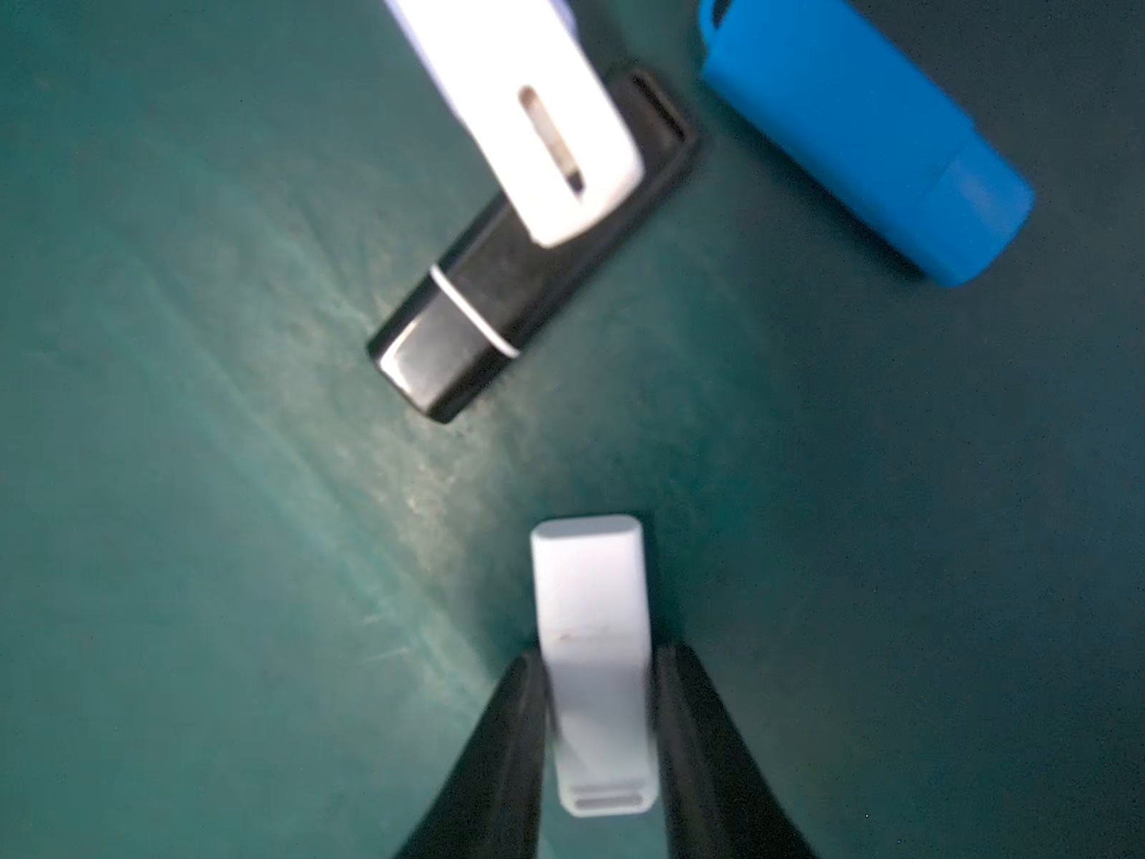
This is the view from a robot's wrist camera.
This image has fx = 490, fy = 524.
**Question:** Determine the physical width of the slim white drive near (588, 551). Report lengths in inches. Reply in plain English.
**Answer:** Around 0.7 in across.

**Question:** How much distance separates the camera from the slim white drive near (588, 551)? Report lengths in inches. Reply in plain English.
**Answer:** It's about 3.3 in away.

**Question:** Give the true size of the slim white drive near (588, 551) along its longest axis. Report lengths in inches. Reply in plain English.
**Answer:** I'd guess 2.1 in.

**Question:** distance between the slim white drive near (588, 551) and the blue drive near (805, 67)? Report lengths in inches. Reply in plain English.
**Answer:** Just about 3.0 in.

